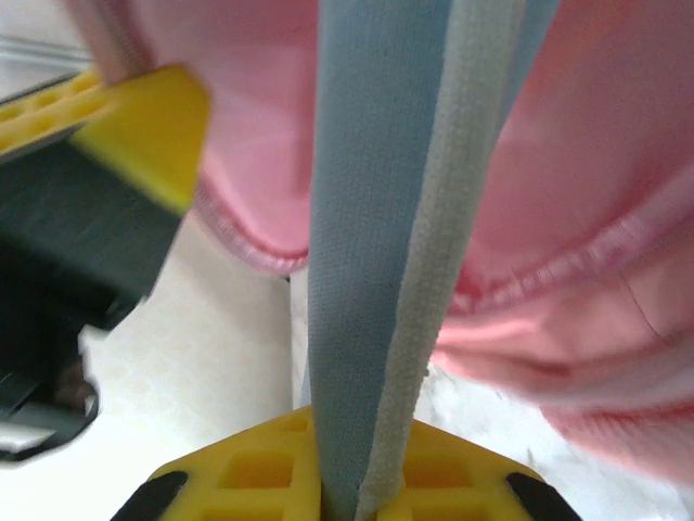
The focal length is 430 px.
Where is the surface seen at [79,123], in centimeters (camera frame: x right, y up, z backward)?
(-6.8, 3.6, -10.7)

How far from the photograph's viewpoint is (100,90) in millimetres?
120

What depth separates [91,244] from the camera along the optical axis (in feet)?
0.387

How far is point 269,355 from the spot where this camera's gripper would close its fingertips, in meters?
0.797

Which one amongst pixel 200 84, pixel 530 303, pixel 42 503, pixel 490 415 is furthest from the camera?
pixel 42 503

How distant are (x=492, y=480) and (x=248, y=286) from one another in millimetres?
821

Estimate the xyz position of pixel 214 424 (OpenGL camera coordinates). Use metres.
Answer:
(-0.253, -0.307, -0.811)

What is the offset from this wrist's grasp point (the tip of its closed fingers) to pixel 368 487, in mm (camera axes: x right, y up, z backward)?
(2, 6, 36)

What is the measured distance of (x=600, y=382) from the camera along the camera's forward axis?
13.4 cm

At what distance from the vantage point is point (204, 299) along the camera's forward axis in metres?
0.817

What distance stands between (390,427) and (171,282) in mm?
813

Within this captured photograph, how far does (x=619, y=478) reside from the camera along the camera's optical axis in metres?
0.210

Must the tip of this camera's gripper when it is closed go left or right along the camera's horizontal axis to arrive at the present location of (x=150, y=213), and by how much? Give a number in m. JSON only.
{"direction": "left", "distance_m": 0.057}

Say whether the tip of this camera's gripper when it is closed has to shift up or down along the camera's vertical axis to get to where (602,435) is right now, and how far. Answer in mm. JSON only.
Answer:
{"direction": "down", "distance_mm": 22}

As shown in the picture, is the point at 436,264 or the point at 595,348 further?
the point at 595,348

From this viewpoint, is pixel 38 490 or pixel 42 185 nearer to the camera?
pixel 42 185

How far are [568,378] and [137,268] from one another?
0.147 metres

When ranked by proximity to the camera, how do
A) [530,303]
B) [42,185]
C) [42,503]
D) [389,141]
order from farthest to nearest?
[42,503] > [530,303] > [42,185] > [389,141]

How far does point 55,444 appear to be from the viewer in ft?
0.411

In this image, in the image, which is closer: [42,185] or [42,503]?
[42,185]

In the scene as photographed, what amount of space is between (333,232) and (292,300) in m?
0.757

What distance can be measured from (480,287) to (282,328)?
729 millimetres

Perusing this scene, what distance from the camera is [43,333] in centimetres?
12.0

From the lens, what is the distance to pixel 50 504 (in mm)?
665

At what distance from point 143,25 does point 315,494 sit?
0.124 metres

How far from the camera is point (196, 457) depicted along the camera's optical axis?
0.068m

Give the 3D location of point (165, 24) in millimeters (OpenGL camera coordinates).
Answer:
(-50, 67, -118)
